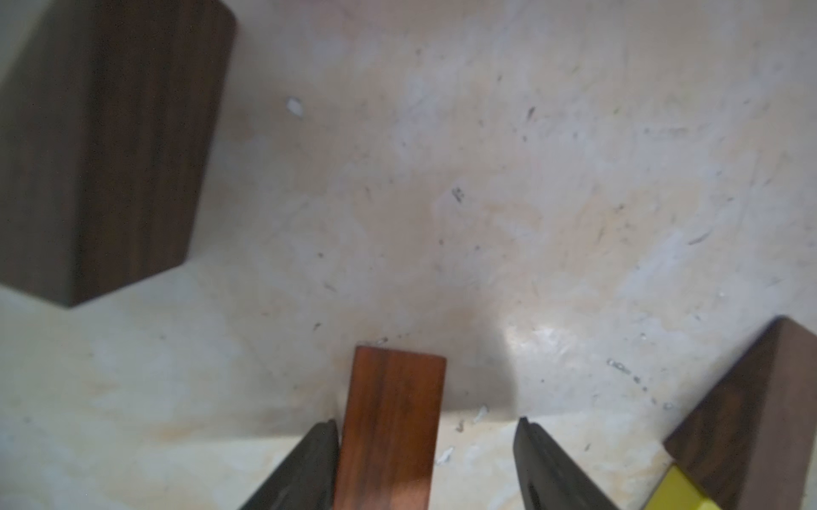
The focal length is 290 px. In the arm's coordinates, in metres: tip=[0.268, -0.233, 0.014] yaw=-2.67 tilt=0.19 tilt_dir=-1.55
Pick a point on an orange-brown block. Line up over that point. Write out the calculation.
Orange-brown block: pixel (392, 432)
Spot straight below the gripper: (418, 431)
Gap right in the image ≈ -0.008 m
Gap up in the image ≈ 0.006 m
Image right, in the arm's axes = (cos(yaw), sin(yaw)) = (cos(-2.67), sin(-2.67)) = (-0.891, -0.454)
Image up, in the arm's axes = (-sin(yaw), cos(yaw)) = (0.454, -0.891)
Move = gap right * image right + gap up * image up = -0.008 * (-0.891, -0.454) + 0.006 * (0.454, -0.891) = (0.010, -0.002) m
New position = tip + move = (0.268, -0.233) + (0.010, -0.002) = (0.278, -0.235) m
Distance to move = sqrt(0.010^2 + (-0.002)^2) = 0.010 m
Lined up to begin with (within 0.02 m)? 0.010 < 0.02, so yes
